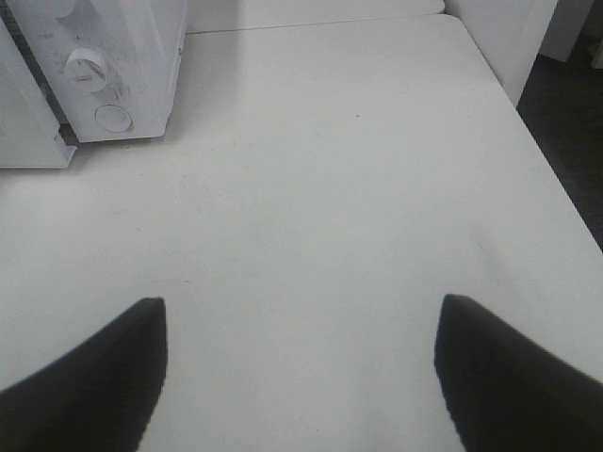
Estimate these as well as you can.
### Before grasping the round button near x=114, y=118, does the gripper need to go left? (yes/no)
yes

### Would the gripper still be short of the round button near x=114, y=118 after advancing 17 centimeters in the direction it points? (yes/no)
yes

